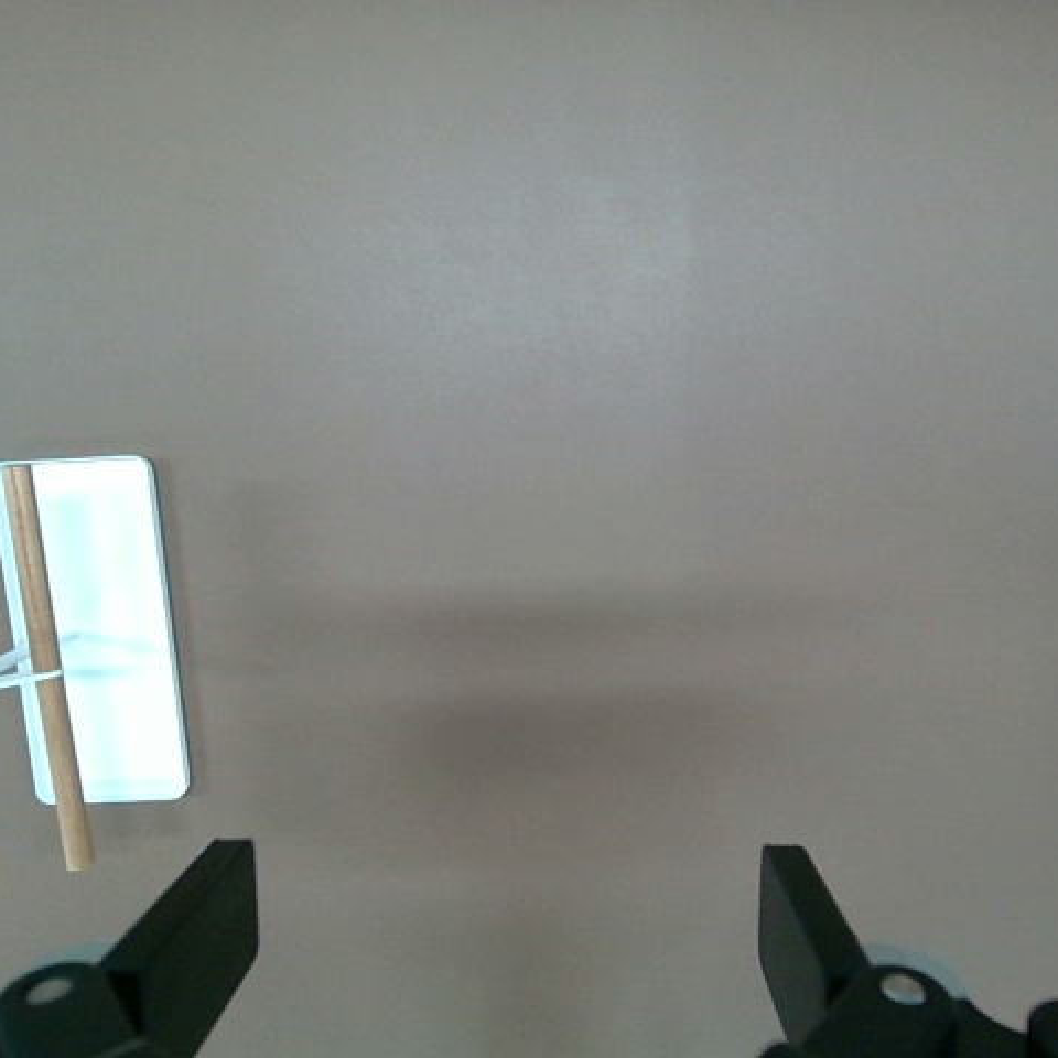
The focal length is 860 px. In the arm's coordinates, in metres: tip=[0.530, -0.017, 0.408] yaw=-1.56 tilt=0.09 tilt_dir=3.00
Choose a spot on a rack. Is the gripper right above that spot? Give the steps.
Rack: pixel (42, 653)
Spot straight below the gripper: (559, 526)
Error right in the image ~ -0.291 m
Error up in the image ~ -0.052 m
Image right, in the arm's axes = (cos(yaw), sin(yaw)) = (cos(-1.56), sin(-1.56)) = (0.011, -1.000)
Image up, in the arm's axes = (-sin(yaw), cos(yaw)) = (1.000, 0.011)
Move = error right * image right + error up * image up = -0.291 * (0.011, -1.000) + (-0.052) * (1.000, 0.011) = (-0.055, 0.290) m
New position = tip + move = (0.530, -0.017) + (-0.055, 0.290) = (0.475, 0.273) m
Distance to move = sqrt((-0.055)**2 + 0.290**2) = 0.295 m
Lined up (within 0.02 m)? 0.295 >= 0.02, so no
